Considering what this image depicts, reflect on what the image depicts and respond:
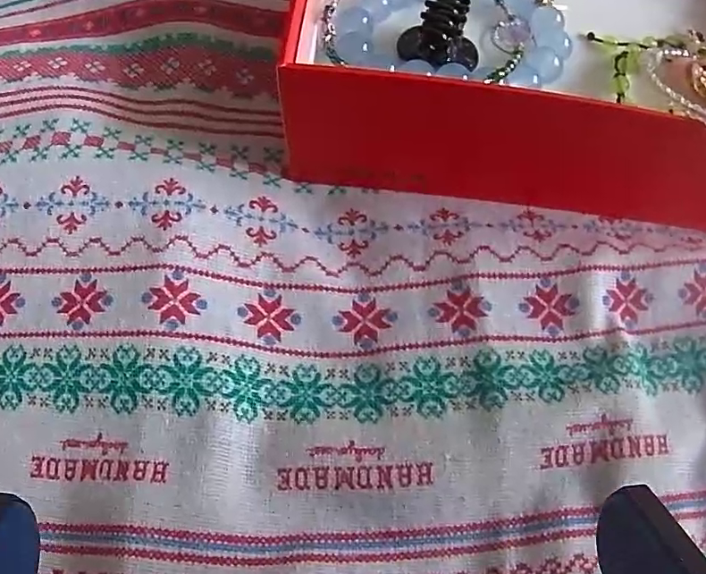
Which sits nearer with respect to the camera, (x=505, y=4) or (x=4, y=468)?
(x=4, y=468)

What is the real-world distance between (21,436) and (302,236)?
0.11 meters

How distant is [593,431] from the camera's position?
18.7cm

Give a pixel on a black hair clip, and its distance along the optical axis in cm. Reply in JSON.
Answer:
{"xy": [439, 37], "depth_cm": 19.6}

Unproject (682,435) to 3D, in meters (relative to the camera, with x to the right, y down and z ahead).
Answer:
(0.107, 0.048, 0.186)

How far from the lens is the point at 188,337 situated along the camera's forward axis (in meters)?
0.20

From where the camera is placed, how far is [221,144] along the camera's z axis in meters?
0.23

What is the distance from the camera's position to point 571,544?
17.1 centimetres

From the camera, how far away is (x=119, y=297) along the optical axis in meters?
0.20

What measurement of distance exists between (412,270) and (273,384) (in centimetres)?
6.0

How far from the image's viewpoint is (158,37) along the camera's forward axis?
0.24 meters

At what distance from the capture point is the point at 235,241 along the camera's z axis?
0.21 m

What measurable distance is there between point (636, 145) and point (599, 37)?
4.9cm

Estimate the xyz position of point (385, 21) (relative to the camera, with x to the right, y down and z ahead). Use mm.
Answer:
(12, -92, 210)

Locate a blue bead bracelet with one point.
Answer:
(537, 37)

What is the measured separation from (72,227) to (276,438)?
0.10 metres

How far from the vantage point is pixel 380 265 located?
21.6 centimetres

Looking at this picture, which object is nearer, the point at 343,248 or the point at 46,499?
the point at 46,499
